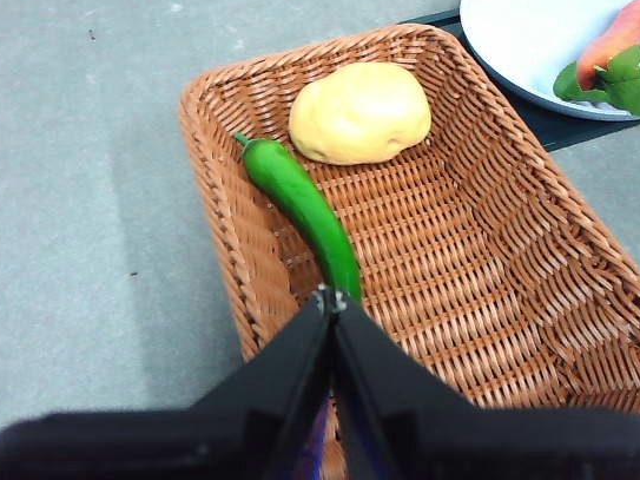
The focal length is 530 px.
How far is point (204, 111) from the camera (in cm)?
34.8
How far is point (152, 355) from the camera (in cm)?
31.3
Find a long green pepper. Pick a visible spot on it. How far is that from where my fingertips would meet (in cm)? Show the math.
Where the fingertips would meet: at (330, 305), depth ≈ 13.3 cm
Long green pepper: at (298, 203), depth ≈ 32.3 cm
Ahead = object depth - fingertip depth = 32.3 - 13.3 = 19.0 cm
Right of the fingertips ≈ -1.9 cm
Down from the fingertips ≈ -2.3 cm
Straight-line distance = √(ahead² + right² + down²) = √(19.0² + (-1.9)² + (-2.3)²) = 19.2 cm
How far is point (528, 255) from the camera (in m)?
0.312
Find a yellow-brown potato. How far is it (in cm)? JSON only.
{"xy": [360, 113], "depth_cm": 32.9}
